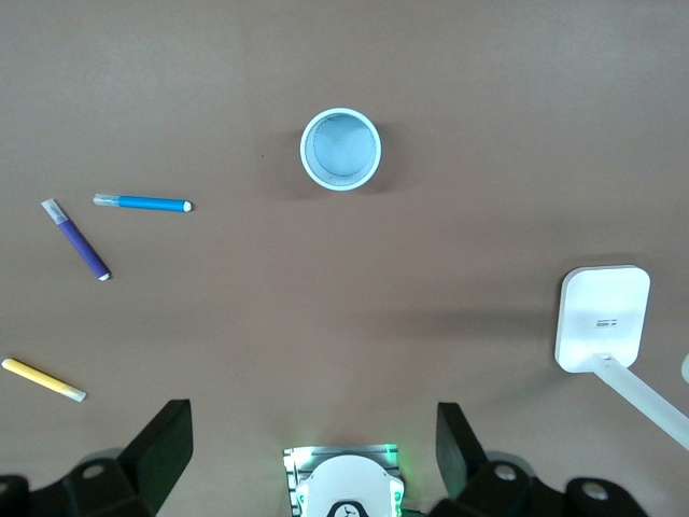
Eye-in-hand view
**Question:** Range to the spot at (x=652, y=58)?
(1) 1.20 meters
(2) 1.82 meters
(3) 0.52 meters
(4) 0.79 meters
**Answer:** (3)

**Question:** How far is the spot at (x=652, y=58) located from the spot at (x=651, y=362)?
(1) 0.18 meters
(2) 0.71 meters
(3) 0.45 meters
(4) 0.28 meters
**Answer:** (3)

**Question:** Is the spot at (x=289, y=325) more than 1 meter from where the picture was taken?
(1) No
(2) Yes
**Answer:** (1)

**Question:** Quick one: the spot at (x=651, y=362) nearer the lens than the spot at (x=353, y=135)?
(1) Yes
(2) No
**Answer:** (2)

